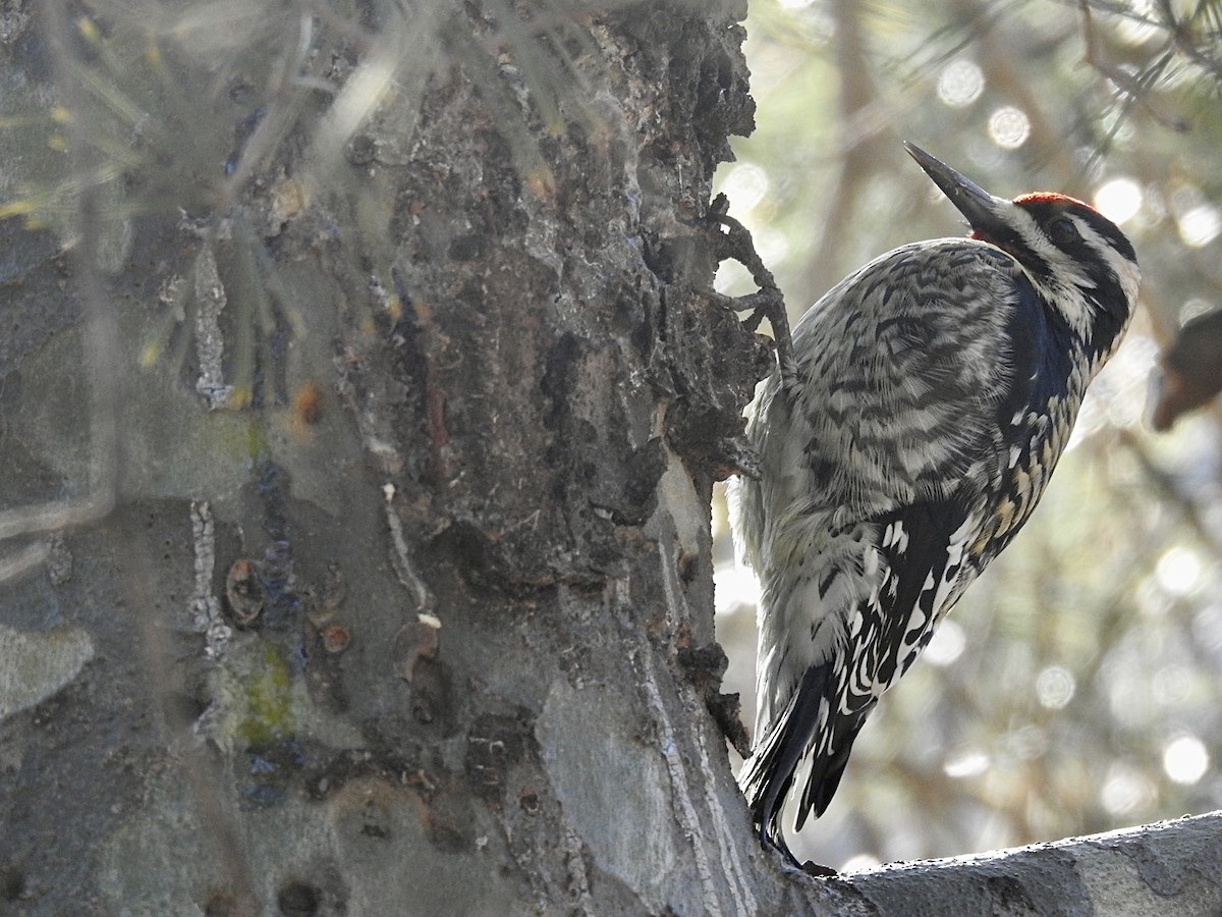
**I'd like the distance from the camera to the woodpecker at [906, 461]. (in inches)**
roughly 20.3 inches

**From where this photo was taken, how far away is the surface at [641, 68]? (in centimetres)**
roughly 39.3 centimetres

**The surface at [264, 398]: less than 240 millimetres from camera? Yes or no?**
no

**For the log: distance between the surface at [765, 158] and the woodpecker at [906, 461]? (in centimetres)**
roughly 16.6 centimetres

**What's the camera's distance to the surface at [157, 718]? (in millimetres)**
roughly 336 millimetres

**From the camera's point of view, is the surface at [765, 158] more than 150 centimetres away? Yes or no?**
no

